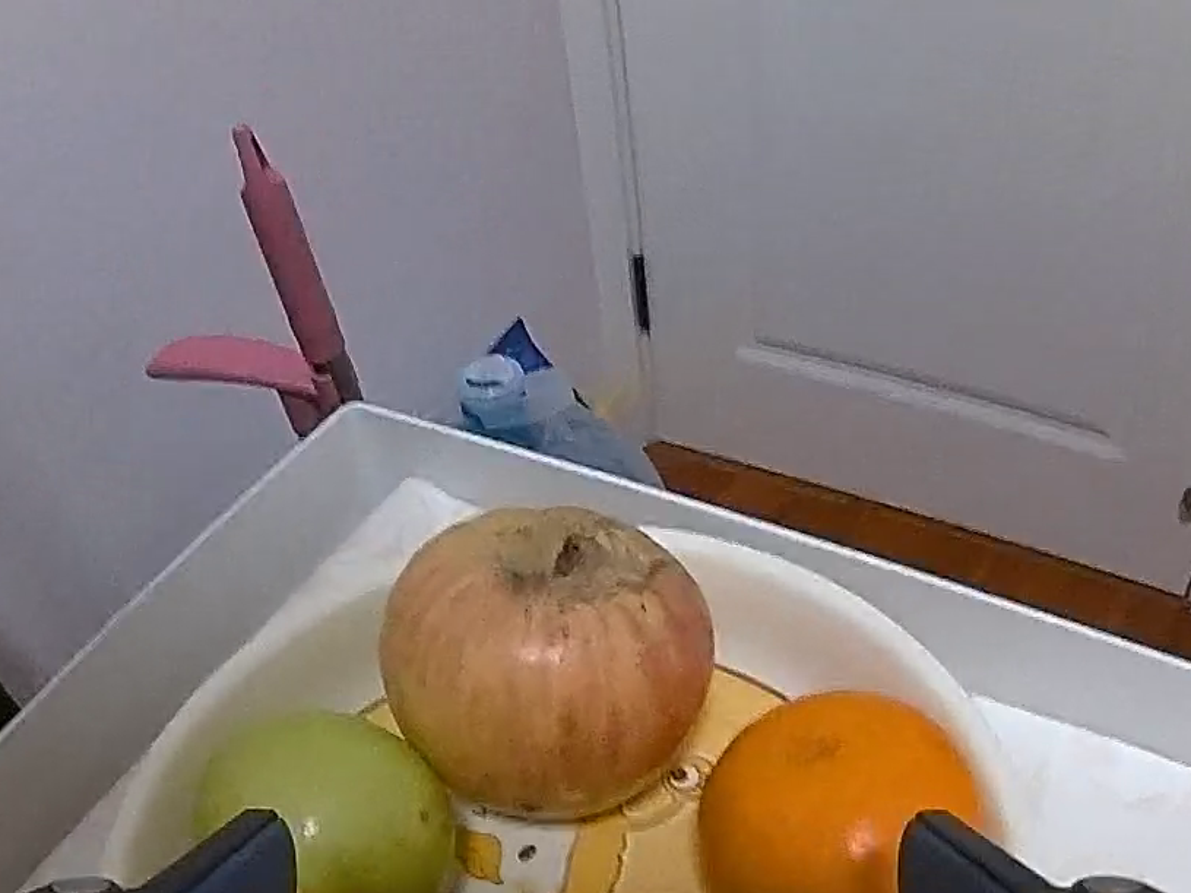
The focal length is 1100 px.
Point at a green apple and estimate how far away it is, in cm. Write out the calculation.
Position in the image: (367, 814)
Edge pixels: (221, 745), (444, 873)
Size in pixels = sqrt((444 - 221)**2 + (873 - 745)**2) = 257 px
True size ~ 5.3 cm
Distance from the camera = focal length * true size / size in pixels = 1100 * 5.3 / 257 = 22.7 cm
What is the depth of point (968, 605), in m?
0.250
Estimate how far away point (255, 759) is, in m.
0.212
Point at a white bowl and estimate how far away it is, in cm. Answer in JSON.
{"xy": [789, 629], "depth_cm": 26.4}
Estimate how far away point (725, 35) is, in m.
1.060
